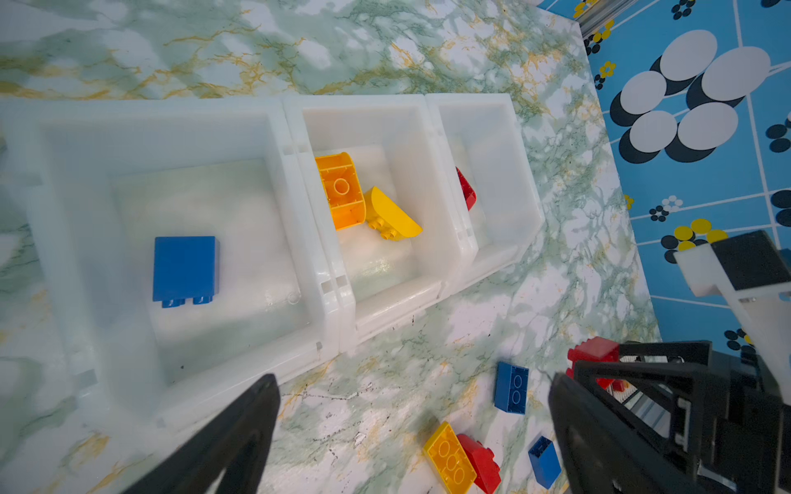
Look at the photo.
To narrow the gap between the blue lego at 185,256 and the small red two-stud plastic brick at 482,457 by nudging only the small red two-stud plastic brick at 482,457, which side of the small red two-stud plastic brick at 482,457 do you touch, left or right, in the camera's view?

Right.

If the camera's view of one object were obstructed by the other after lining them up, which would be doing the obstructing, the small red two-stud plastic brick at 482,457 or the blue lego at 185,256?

The blue lego.

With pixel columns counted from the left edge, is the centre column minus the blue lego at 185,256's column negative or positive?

Positive.

